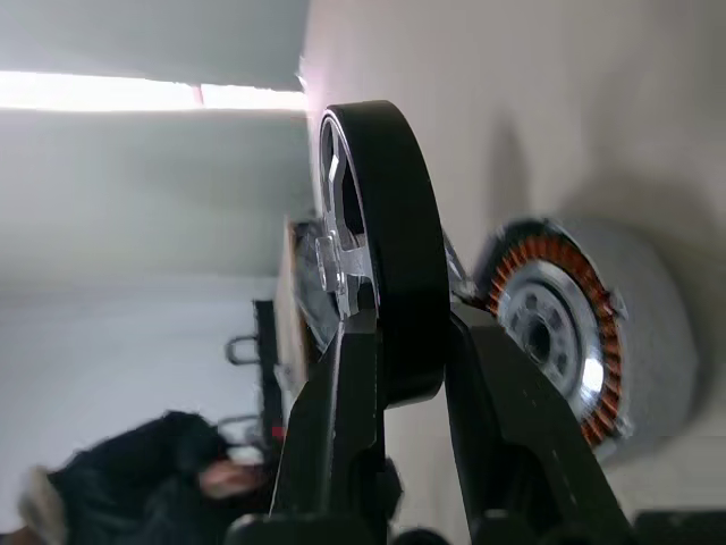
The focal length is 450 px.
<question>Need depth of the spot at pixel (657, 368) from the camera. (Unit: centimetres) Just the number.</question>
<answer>12.5</answer>
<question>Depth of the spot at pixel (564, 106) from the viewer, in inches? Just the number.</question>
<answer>7.2</answer>
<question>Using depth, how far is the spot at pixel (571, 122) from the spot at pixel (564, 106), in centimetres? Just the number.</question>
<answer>0.9</answer>
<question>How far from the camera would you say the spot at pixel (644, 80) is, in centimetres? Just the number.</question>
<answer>14.6</answer>
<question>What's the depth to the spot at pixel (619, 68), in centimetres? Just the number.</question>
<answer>15.6</answer>
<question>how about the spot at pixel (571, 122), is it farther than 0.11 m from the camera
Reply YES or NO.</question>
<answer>YES</answer>
